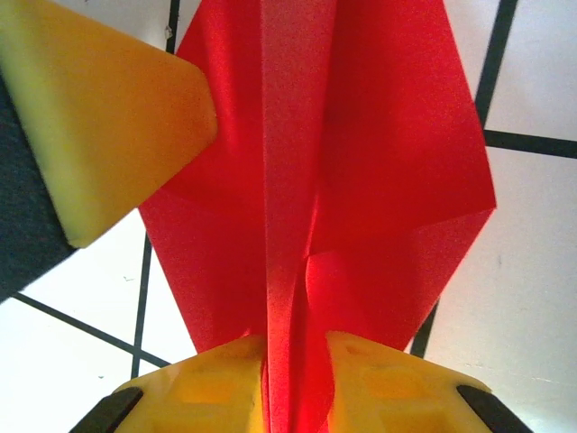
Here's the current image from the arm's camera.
Q: Camera distance of the spot at pixel (458, 61), in cm?
A: 8.8 centimetres
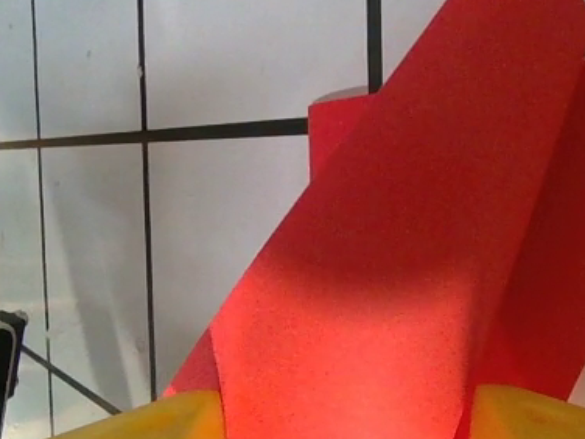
Q: Camera distance of the spot at pixel (386, 302), in cm?
A: 8.9 centimetres
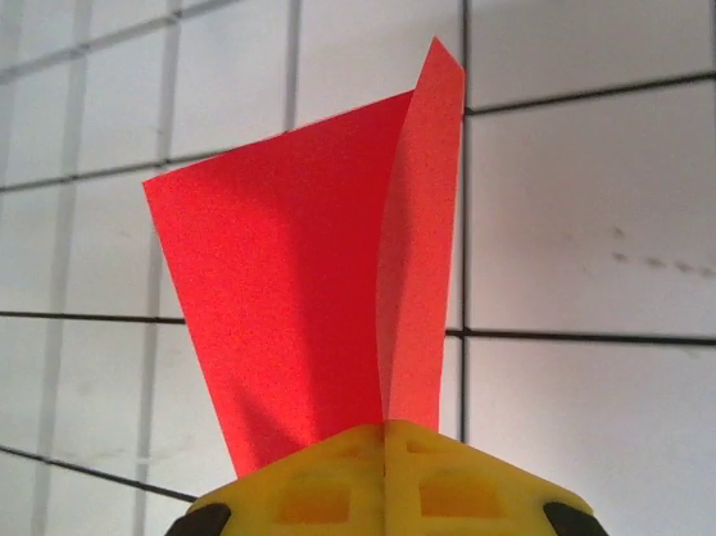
Q: Camera distance of the spot at pixel (99, 348), in cm?
A: 34.1 centimetres
